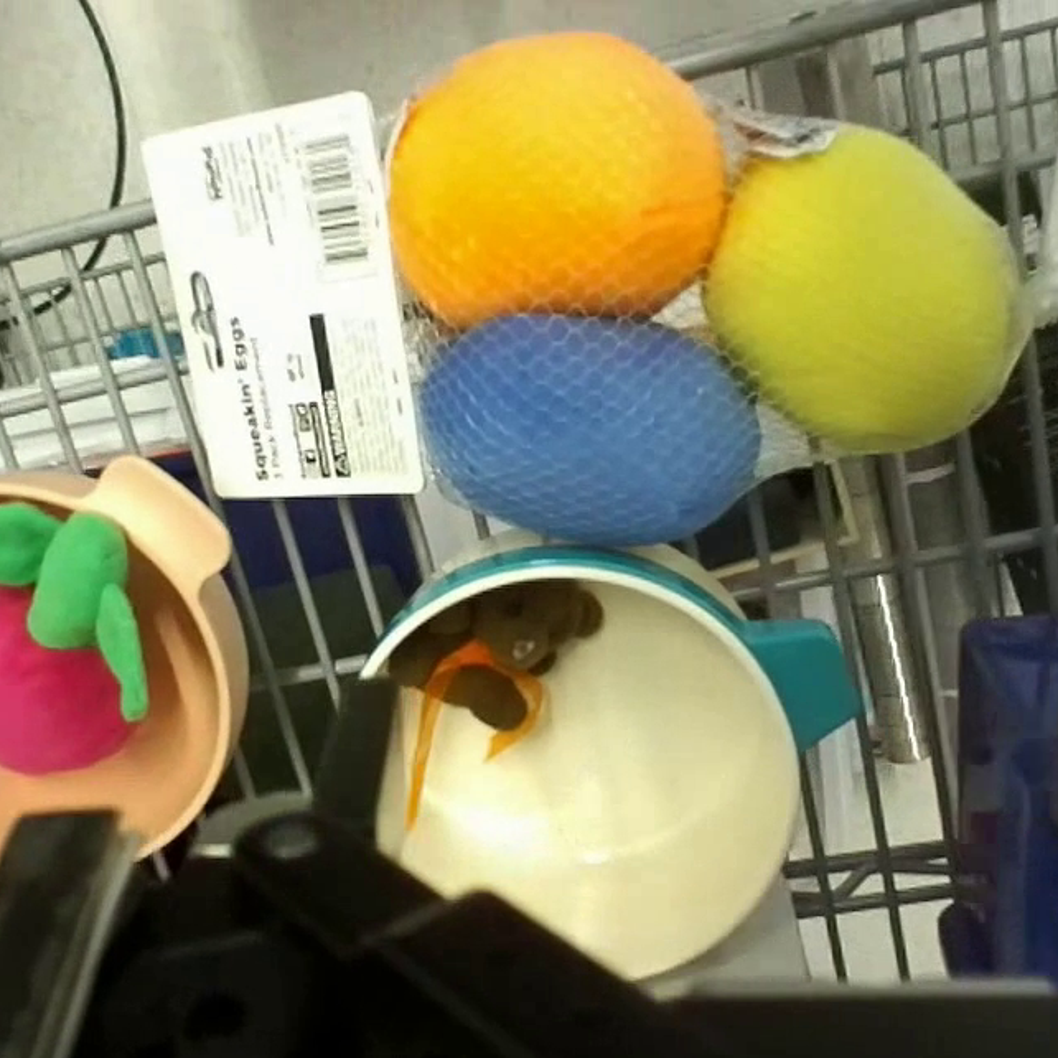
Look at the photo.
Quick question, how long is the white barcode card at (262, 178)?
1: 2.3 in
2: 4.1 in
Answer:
2
